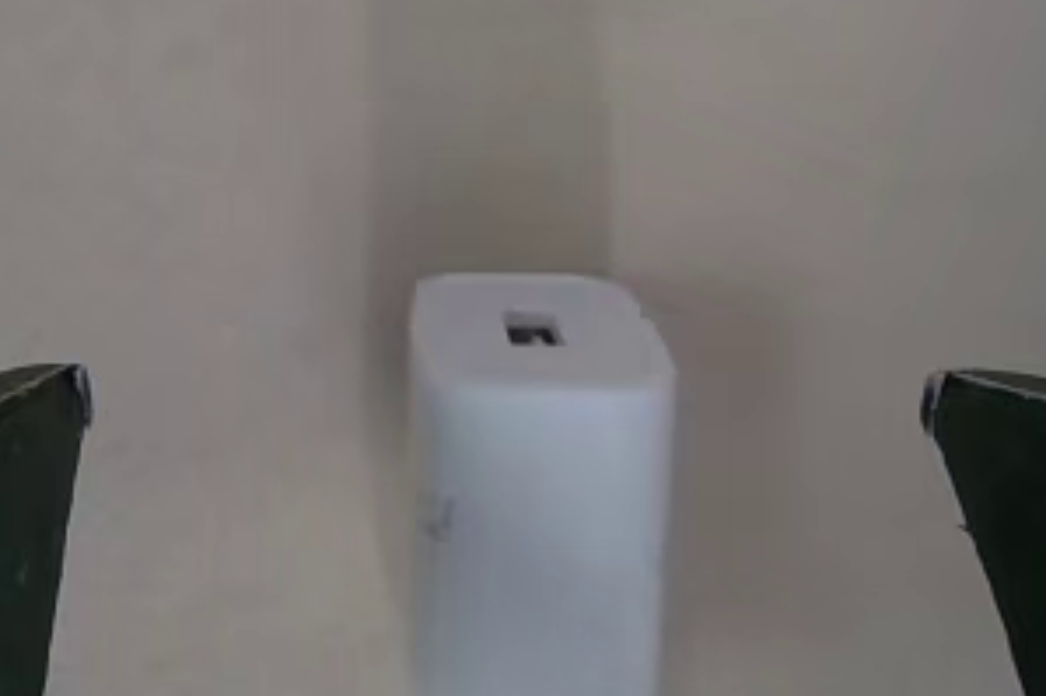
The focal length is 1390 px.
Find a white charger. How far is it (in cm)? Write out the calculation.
Location: (536, 372)
Endpoints: (410, 591), (661, 595)
Apparent size = √((661 - 410)² + (595 - 591)²) = 251 px
Real size ≈ 2.4 cm
Depth = focal length × real size / apparent size = 1390 × 2.4 / 251 = 13.3 cm
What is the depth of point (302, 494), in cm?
16.8
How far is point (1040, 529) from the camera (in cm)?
9.0
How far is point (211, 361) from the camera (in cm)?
16.4
